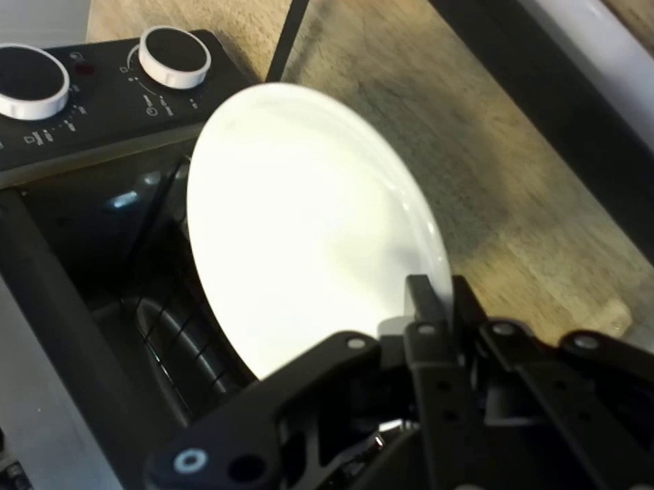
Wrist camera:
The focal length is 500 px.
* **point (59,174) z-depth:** 28.1 cm
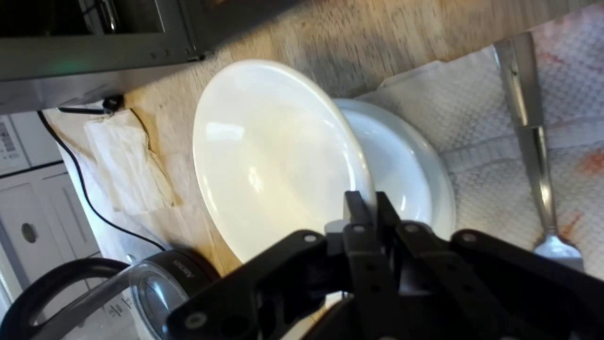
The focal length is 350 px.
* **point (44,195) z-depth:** 136.2 cm
